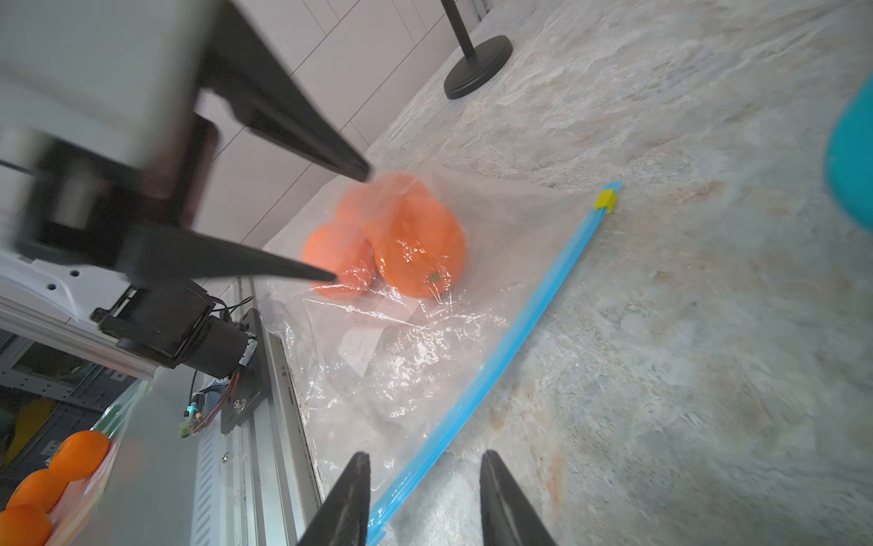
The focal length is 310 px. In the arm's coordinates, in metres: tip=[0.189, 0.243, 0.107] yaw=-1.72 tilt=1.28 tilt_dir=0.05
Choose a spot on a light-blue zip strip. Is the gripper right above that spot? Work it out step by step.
Light-blue zip strip: pixel (471, 399)
Spot straight below the gripper: (532, 517)
Offset right in the image: about -0.022 m
Offset up in the image: about 0.059 m
Image right, in the arm's axes = (cos(yaw), sin(yaw)) = (cos(-1.72), sin(-1.72)) = (-0.149, -0.989)
Image up, in the arm's axes = (-sin(yaw), cos(yaw)) = (0.989, -0.149)
Move = offset right * image right + offset up * image up = -0.022 * (-0.149, -0.989) + 0.059 * (0.989, -0.149) = (0.062, 0.013) m
Target = tip + move = (0.189, 0.243) + (0.062, 0.013) = (0.251, 0.256) m
Distance to move = sqrt(0.062^2 + 0.013^2) = 0.063 m
Lined up (within 0.02 m)? 0.063 >= 0.02, so no
